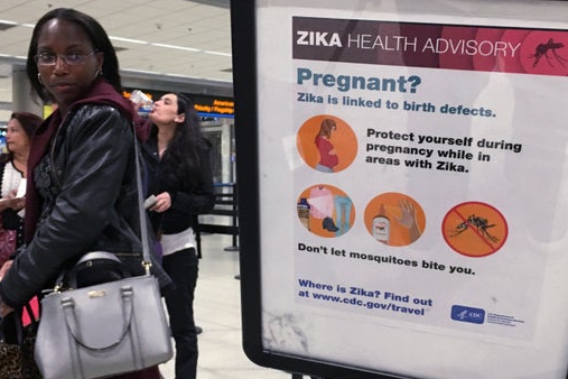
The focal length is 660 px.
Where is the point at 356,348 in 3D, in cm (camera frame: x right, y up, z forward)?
(8, -18, 75)

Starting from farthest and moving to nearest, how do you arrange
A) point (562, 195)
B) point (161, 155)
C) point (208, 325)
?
point (208, 325) > point (161, 155) > point (562, 195)

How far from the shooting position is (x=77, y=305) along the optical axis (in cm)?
152

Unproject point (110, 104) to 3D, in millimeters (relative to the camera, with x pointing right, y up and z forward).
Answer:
(-444, 216, 1702)

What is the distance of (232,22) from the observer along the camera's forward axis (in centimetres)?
74

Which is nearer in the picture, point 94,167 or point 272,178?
point 272,178

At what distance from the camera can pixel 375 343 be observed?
738 millimetres

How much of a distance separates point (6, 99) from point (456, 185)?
23503mm

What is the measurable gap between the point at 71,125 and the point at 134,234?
33cm

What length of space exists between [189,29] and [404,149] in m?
11.8

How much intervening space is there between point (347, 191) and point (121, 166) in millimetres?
1078

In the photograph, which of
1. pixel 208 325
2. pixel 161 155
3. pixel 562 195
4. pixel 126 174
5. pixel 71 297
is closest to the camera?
pixel 562 195

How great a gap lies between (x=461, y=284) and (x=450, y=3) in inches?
11.3

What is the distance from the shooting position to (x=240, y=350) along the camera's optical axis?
4133 mm

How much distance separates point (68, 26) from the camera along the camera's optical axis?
1753mm

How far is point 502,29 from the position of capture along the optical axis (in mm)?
654

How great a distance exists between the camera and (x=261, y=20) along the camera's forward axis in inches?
28.8

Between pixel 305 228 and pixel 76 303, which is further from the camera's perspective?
pixel 76 303

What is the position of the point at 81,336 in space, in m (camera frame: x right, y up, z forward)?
(-0.46, -0.34, 1.50)

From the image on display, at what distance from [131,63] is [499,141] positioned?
1549cm

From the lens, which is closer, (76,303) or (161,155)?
(76,303)

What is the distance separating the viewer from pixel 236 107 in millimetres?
754

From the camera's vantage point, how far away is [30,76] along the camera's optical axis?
2.07 meters
